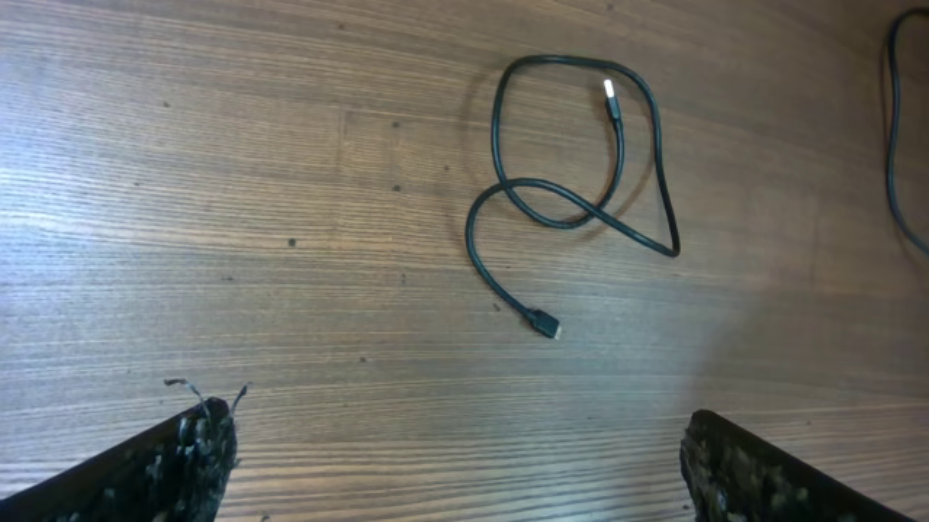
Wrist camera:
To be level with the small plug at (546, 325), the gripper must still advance 0.233 metres.
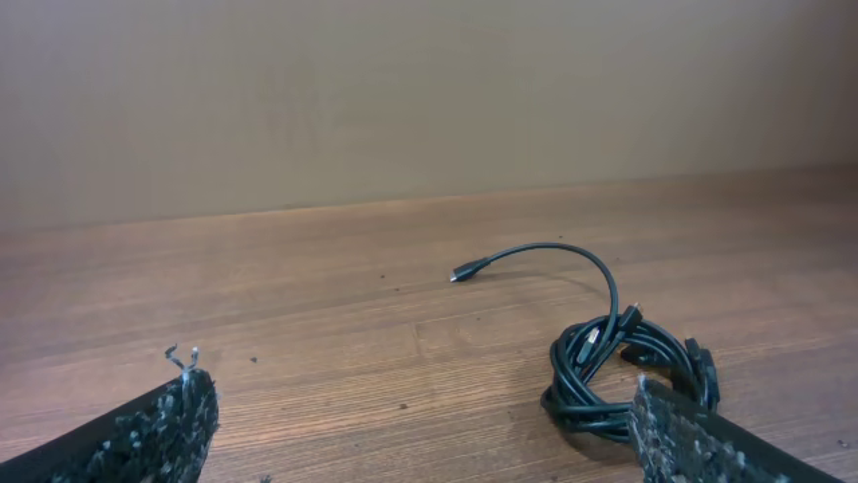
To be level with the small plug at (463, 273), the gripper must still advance 0.320 metres.
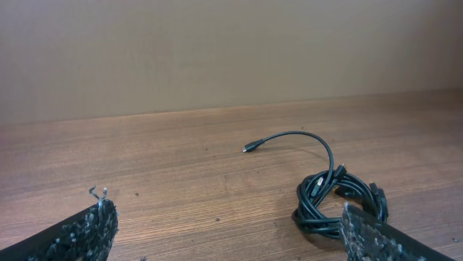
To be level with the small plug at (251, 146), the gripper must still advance 0.324 metres.
